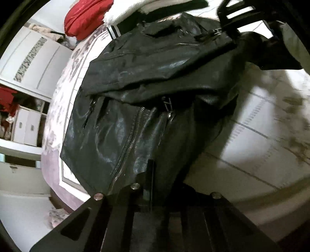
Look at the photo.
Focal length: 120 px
Q1. From where this photo was taken, how far away is the spot at <77, 143> in inches? Return JSON.
A1. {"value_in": 11.0}

Q2. depth from camera for the jacket at <146, 108>
Report lengths in inches. Return JSON.
A2. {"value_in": 7.4}

Q3. Guess how far the spot at <140, 67> is from the lens. Report lengths in inches. Return JSON.
A3. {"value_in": 7.4}

